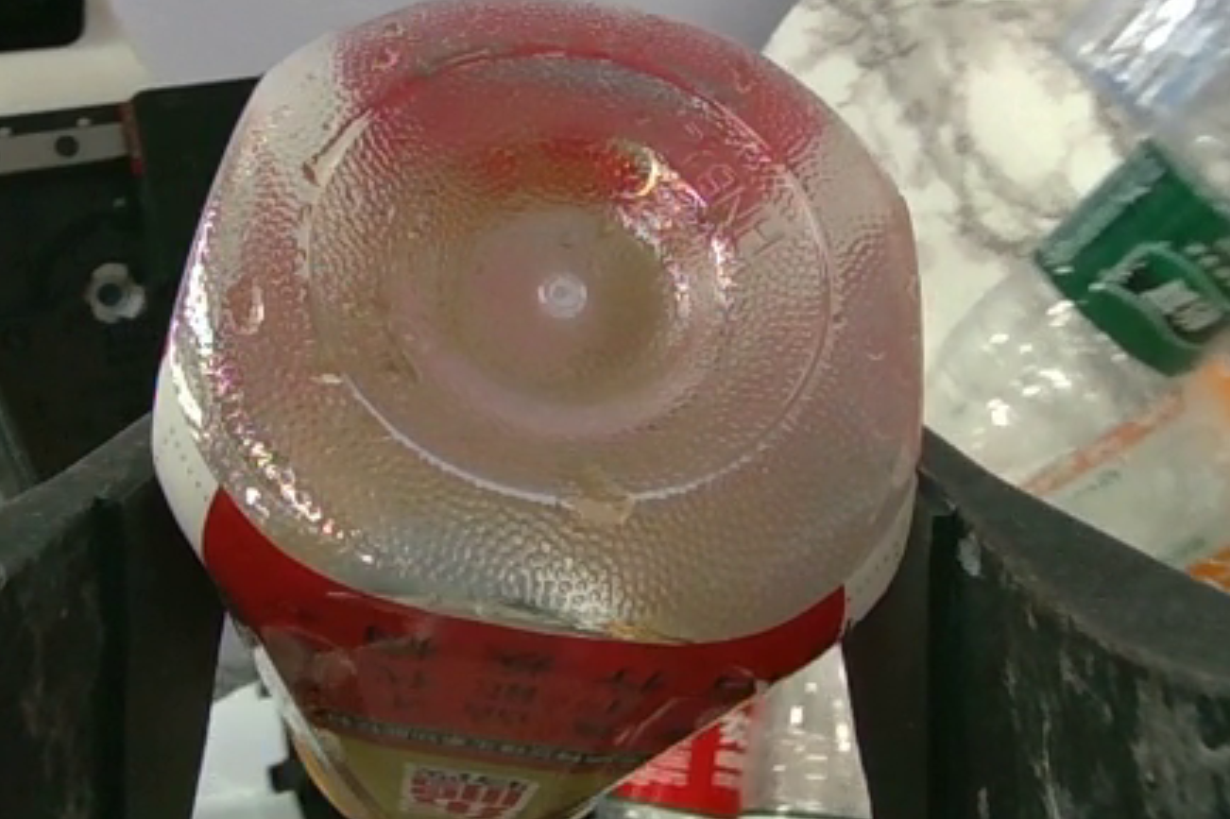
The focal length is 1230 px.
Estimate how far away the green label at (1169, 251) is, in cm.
38.4
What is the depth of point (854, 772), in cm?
46.1
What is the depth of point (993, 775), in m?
0.08
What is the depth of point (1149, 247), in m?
0.40
